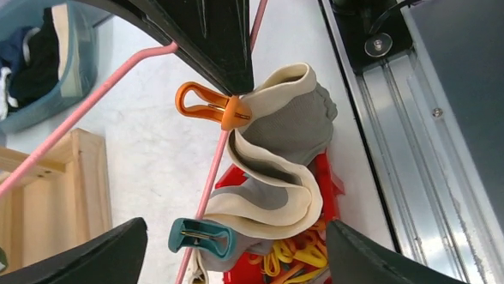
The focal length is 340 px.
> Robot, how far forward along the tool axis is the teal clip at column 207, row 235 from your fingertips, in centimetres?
Approximately 1.5 cm
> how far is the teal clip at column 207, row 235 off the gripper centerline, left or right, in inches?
Left by 0.7 in
